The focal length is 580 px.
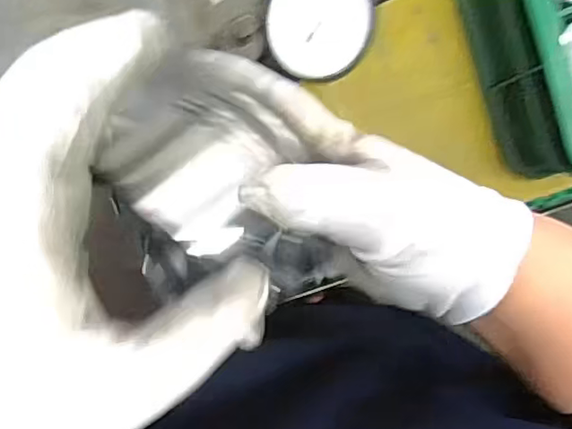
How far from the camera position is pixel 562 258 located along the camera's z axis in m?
0.24

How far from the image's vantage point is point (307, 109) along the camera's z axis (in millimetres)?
237

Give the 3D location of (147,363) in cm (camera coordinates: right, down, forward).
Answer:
(-4.2, 4.6, 17.0)

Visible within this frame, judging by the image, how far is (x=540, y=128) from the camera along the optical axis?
42.4 centimetres

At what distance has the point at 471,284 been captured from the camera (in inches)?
8.56

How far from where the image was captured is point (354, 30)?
302mm

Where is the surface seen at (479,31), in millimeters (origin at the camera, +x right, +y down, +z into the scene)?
(145, -132, 475)

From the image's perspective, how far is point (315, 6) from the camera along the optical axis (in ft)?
0.97

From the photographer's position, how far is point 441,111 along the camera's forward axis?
1.619 ft

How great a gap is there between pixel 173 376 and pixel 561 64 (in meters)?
0.33

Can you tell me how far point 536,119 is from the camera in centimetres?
42.4

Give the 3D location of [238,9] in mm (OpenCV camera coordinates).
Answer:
(-26, -105, 328)

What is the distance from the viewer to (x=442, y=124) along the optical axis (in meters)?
0.49
